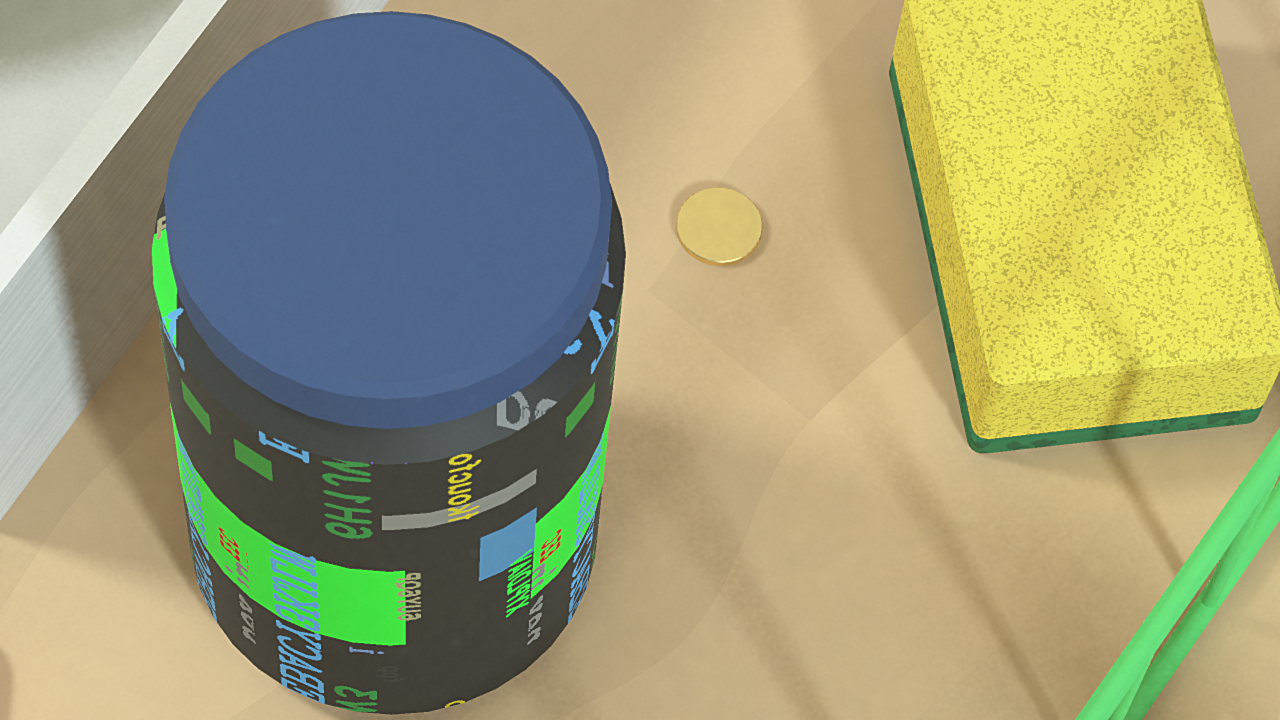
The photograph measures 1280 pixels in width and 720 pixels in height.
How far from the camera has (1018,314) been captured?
71.8cm

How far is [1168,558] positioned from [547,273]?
0.628 ft

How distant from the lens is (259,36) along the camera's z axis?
722 mm

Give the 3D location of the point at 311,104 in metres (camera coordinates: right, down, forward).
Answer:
(-0.056, -0.043, 0.611)

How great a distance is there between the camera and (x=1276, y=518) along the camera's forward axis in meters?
0.734

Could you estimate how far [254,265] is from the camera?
1.954 ft

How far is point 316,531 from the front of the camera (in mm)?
631

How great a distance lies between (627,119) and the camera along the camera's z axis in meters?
0.775

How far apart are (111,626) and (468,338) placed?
0.155 m

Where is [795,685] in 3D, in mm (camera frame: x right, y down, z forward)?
(31, 65, 716)

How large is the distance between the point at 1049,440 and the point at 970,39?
85mm

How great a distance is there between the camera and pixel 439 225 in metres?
0.601

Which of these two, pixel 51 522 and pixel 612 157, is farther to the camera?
pixel 612 157

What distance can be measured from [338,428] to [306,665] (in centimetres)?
10.1

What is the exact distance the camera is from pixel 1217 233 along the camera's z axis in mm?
730

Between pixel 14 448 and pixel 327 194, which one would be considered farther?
pixel 14 448

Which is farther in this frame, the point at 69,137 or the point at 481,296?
the point at 69,137
